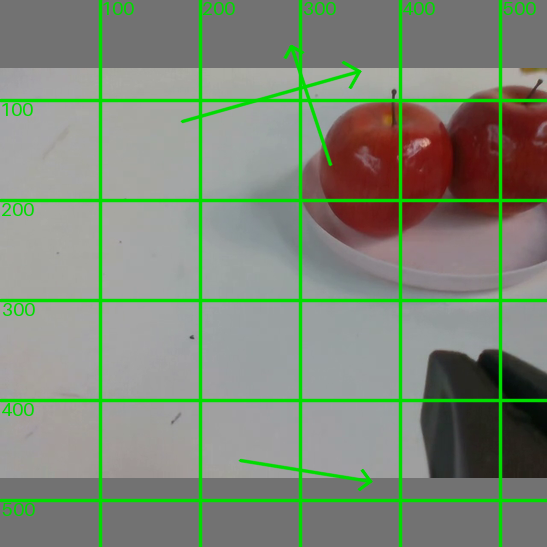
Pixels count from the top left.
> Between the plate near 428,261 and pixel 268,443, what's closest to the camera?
pixel 268,443
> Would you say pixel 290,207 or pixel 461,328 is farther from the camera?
pixel 290,207
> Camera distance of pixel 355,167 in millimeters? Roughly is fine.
295
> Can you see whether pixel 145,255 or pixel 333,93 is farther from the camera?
pixel 333,93
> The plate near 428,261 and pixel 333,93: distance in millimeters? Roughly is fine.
266
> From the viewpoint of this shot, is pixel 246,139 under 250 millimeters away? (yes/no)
No.
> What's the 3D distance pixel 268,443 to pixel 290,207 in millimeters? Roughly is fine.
190
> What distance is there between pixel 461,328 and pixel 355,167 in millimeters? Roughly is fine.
107
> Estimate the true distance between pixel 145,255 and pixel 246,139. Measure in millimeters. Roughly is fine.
167
